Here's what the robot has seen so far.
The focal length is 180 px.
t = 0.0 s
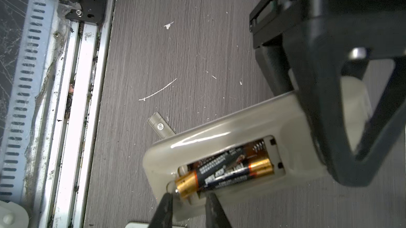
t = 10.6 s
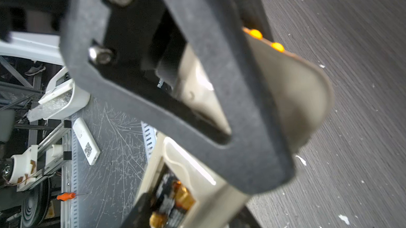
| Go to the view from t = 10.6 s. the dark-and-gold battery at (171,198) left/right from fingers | Left by 0.8 centimeters |
